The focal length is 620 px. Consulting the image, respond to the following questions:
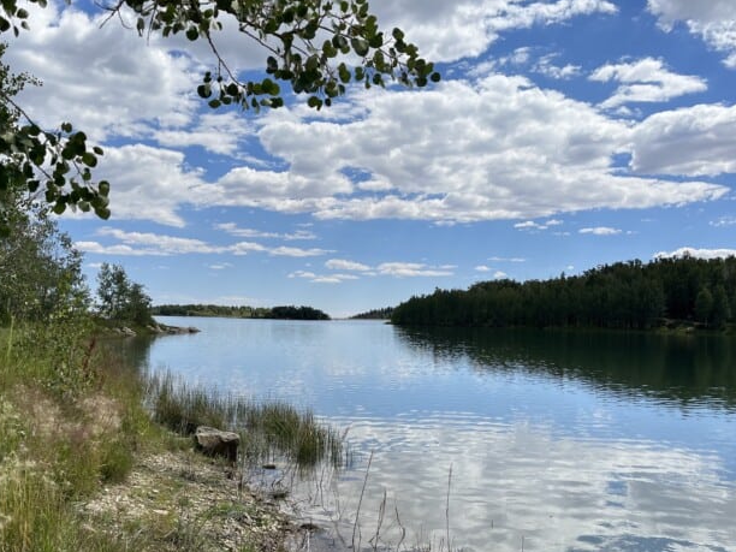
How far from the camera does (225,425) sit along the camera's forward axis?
2140 centimetres

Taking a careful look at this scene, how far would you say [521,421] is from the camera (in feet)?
86.3

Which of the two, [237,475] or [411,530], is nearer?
[411,530]

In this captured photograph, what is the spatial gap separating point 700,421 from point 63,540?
91.5ft

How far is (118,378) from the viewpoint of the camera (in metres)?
23.6

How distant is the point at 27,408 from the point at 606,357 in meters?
62.5

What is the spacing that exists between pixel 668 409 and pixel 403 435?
1578cm

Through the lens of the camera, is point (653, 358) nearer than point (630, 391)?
No

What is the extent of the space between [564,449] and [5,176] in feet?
68.3

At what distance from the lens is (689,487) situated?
54.3 ft

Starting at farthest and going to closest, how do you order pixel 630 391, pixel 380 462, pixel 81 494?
1. pixel 630 391
2. pixel 380 462
3. pixel 81 494

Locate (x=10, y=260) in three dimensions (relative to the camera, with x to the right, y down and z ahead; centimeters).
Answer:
(-1520, -65, 2581)

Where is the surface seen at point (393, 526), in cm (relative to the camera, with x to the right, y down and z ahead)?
(51, 500, 1209)

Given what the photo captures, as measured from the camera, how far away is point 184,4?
383 centimetres

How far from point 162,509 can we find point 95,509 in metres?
1.27

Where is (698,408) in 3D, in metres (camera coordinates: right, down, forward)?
(16.47, 6.63, 30.92)

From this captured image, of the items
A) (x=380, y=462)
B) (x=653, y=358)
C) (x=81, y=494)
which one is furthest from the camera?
(x=653, y=358)

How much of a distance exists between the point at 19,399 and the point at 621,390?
34.5 metres

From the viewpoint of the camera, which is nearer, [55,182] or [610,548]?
[55,182]

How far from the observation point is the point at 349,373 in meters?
44.5

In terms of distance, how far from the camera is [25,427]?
9279 millimetres

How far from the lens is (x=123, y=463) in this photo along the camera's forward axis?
1149 cm

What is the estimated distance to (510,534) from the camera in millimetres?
12009
